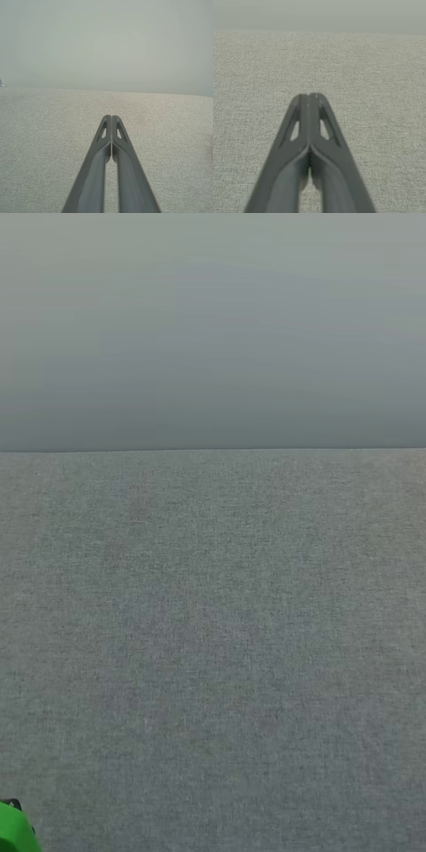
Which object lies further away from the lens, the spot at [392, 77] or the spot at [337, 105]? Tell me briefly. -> The spot at [392, 77] is more distant.
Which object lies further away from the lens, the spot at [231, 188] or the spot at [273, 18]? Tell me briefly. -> The spot at [273, 18] is more distant.
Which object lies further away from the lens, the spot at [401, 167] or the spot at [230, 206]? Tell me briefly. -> The spot at [401, 167] is more distant.
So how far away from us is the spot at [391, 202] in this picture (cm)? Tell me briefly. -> About 23.3cm.
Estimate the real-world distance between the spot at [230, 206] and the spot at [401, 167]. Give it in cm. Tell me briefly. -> 14.3cm or so.
